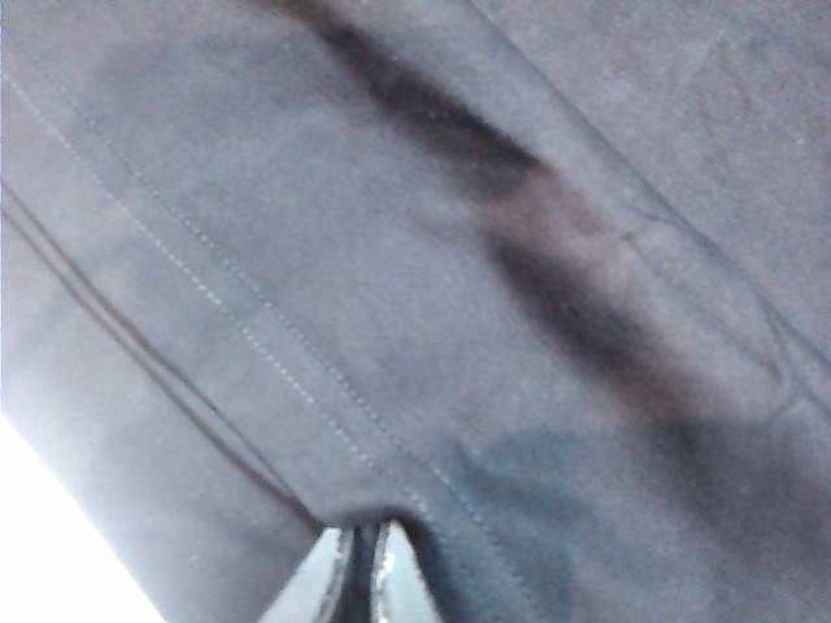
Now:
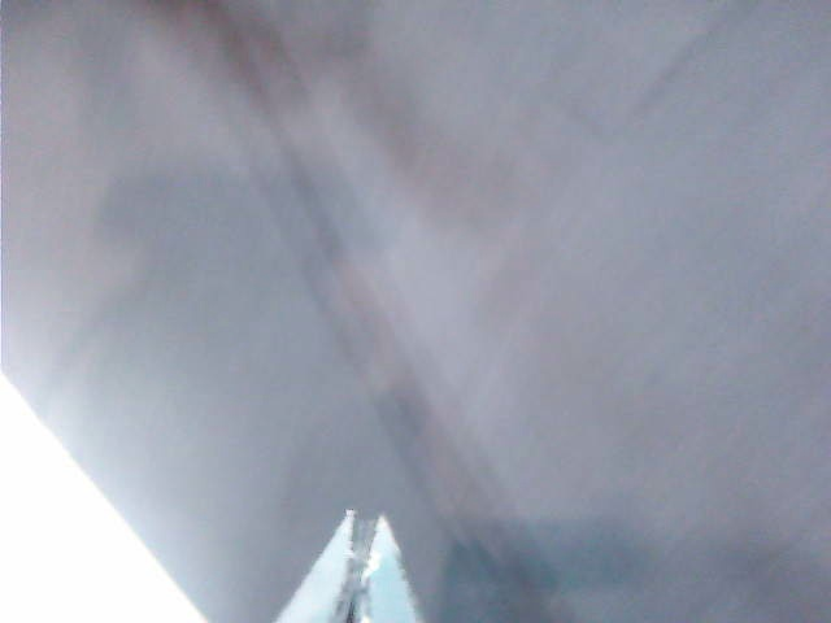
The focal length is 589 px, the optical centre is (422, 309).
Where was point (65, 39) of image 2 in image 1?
out of view
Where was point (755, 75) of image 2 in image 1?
out of view
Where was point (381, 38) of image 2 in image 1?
out of view
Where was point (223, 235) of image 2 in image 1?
out of view
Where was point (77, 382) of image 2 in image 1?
out of view
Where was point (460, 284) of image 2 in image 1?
out of view
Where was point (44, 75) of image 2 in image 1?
out of view
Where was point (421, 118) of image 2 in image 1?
out of view
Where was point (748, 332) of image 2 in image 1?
out of view
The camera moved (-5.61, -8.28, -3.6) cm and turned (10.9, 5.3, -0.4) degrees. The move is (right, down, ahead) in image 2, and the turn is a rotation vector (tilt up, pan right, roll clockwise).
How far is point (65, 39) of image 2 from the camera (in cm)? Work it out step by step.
In image 1: out of view, so can't triangulate
Estimated depth ≈ 20.6 cm
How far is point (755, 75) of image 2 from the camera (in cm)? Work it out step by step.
In image 1: out of view, so can't triangulate
Estimated depth ≈ 21.0 cm
